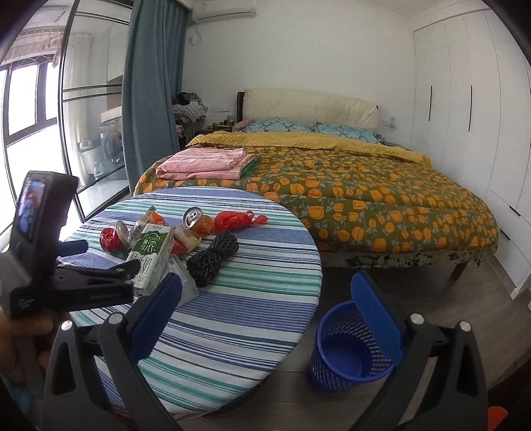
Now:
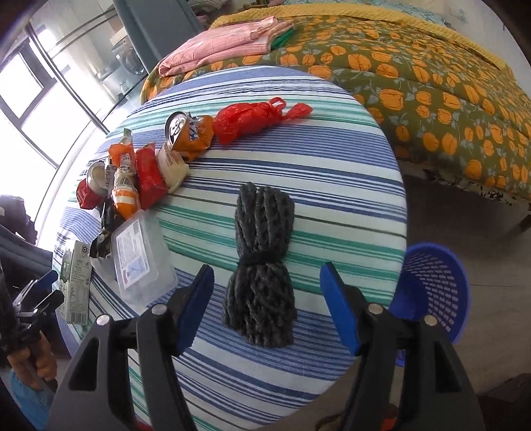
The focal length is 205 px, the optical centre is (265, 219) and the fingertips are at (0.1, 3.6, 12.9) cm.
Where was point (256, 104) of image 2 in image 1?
[239, 213]
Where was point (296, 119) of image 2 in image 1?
[259, 224]
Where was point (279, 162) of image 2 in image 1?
[250, 243]
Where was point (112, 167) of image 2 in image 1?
[140, 228]
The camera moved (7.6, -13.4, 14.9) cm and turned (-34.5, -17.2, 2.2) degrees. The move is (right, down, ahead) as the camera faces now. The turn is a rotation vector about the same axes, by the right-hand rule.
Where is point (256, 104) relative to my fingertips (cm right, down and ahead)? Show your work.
Match in image 1: (239, 213)
Lens distortion: significant, but it mostly cancels in the depth
Corrected for the turn = (239, 213) rotated by (34.5, 17.2, -2.2) degrees = (301, 67)
Shift in x = 301 - 256 = 45 px
Pixels from centre = 301 - 265 = 36 px
Depth = (focal length · move right - pixels from centre · move ahead) / shift = (205 · 7.6 - 36 · 14.9) / 45 = (1558 - 536.4) / 45 = 1021.6 / 45 = 22.7 cm
Right of the camera ≈ -1.1 cm
Down from the camera ≈ -14.4 cm
From the fingertips = (right, down, depth) - fingertips = (-1.1, -14.4, 22.7) - (0.1, 3.6, 12.9) = (-1.2, -18.0, 9.8) cm
Between the fingers? no
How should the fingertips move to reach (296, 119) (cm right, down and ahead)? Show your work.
Match in image 1: (259, 224)
Lens distortion: too large to triangulate
Estimated depth ≈ 24.3 cm
Right of the camera ≈ 4.1 cm
Down from the camera ≈ -13.1 cm
From the fingertips = (right, down, depth) - fingertips = (4.1, -13.1, 24.3) - (0.1, 3.6, 12.9) = (4.0, -16.7, 11.4) cm
Between the fingers? no
